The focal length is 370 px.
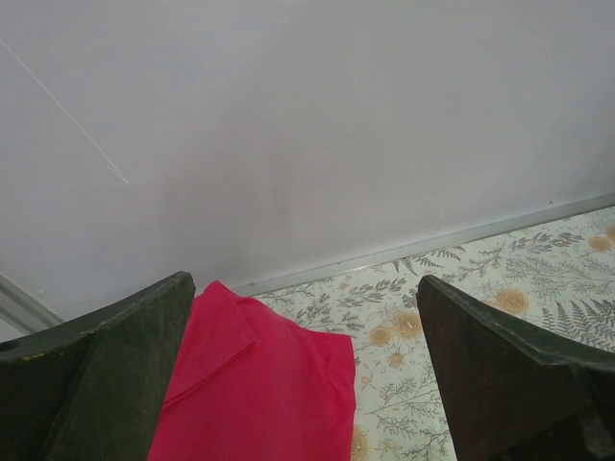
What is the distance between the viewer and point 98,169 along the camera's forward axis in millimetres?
409

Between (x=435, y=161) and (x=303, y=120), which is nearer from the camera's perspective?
(x=303, y=120)

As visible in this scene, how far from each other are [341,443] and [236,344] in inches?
6.52

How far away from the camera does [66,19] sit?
1.004 ft

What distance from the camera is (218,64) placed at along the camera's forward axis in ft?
1.165

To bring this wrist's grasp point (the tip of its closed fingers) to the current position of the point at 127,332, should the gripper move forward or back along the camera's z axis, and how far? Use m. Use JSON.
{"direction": "back", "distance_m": 0.052}

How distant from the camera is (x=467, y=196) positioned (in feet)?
1.848

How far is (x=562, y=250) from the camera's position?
21.69 inches

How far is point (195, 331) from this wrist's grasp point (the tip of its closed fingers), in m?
0.286

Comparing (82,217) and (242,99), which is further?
(82,217)

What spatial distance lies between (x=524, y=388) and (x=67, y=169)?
1.508ft

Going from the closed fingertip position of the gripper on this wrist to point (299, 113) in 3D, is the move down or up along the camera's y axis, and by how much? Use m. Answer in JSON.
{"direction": "up", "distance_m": 0.153}

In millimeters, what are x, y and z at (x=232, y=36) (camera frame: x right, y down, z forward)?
(-71, -183, 340)

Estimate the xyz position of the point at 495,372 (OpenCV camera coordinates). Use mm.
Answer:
(44, 33, 88)

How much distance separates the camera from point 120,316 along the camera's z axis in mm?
96

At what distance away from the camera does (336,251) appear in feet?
1.959

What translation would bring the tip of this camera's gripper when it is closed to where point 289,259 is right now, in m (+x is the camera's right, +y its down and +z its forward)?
(-0.028, 0.019, 0.441)

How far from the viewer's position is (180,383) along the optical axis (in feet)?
1.271

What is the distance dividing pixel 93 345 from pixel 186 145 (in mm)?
361

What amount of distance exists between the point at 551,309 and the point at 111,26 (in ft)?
1.937

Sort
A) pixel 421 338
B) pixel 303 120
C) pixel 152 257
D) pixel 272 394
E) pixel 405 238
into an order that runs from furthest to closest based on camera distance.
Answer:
pixel 405 238 → pixel 152 257 → pixel 421 338 → pixel 303 120 → pixel 272 394

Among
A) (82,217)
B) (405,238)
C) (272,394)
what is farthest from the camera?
(405,238)

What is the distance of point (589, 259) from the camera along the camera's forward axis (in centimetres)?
53.3

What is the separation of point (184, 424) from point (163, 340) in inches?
11.85

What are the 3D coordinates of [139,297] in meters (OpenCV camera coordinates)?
(-0.052, 0.019, 0.114)

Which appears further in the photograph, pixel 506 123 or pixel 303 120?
pixel 506 123

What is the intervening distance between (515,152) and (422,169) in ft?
0.451
